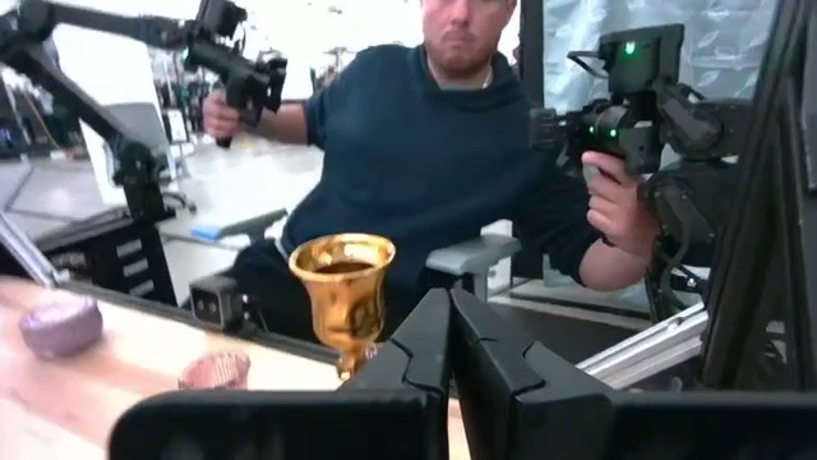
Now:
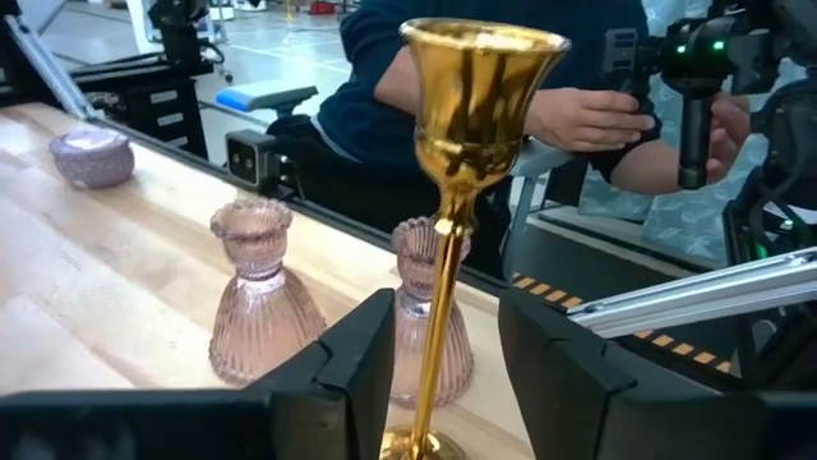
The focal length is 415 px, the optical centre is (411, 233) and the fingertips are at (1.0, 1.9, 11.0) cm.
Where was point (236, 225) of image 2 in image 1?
[200, 381]
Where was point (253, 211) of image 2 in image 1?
[215, 365]
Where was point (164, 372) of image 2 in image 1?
out of view
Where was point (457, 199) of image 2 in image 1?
[352, 358]
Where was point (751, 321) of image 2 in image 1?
[669, 379]
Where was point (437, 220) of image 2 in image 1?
[341, 372]
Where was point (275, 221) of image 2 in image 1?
[234, 372]
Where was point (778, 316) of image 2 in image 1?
[684, 371]
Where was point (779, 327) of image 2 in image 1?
[684, 383]
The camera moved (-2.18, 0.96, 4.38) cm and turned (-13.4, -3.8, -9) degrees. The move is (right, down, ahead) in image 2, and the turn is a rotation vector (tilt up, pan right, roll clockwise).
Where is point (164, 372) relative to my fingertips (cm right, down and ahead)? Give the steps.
Match in image 1: out of view, so can't triangulate
Depth by eye ≈ 18.5 cm
Right of the camera ≈ -11.2 cm
Down from the camera ≈ 6.3 cm
From the fingertips = (right, down, depth) - fingertips = (-11.2, 6.3, 18.5) - (1.0, 1.9, 11.0) = (-12.2, 4.4, 7.5) cm
Is that point where the fingertips would close? no
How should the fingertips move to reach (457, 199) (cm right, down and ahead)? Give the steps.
Match in image 1: (352, 358)
Lens distortion: small
Without the rotation = (352, 358) rotated by (13.4, 3.8, 9) degrees = (371, 249)
Disparity in x = 371 - 457 = -86 px
Pixels from centre = 371 - 411 = -40 px
Depth = (focal length · move right - pixels from centre · move ahead) / disparity = (415 · (-2.18) - (-40) · 4.38) / (-86) = (-904.7 - (-175.2)) / (-86) = -729.5 / (-86) = 8.5 cm
Right of the camera = (x - centre x) · depth / focal length = (457 - 411) · 8.5 / 415 = 0.9 cm
Down from the camera = (y - centre y) · depth / focal length = (199 - 233) · 8.5 / 415 = -0.7 cm
From the fingertips = (right, down, depth) - fingertips = (0.9, -0.7, 8.5) - (1.0, 1.9, 11.0) = (-0.1, -2.6, -2.5) cm
Is that point where the fingertips would close? no
